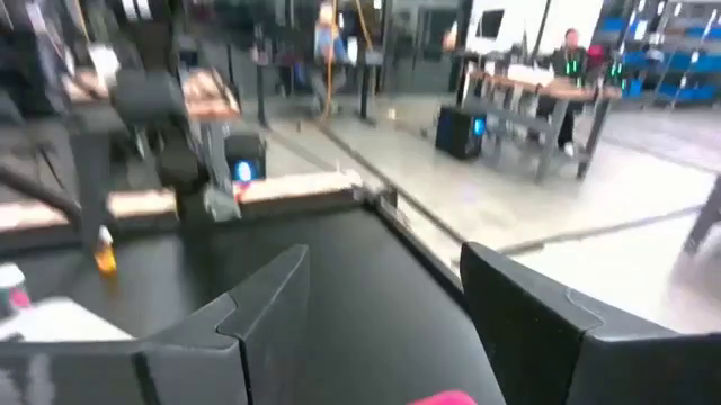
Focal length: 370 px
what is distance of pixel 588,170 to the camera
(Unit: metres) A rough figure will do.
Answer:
3.26
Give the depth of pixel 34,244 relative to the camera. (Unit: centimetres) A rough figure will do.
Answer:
54
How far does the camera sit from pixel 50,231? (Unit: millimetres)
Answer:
567
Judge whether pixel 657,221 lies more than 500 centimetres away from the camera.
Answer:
No.
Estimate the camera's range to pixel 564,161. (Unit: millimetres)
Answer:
3406
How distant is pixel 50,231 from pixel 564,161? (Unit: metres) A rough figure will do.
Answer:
3.75
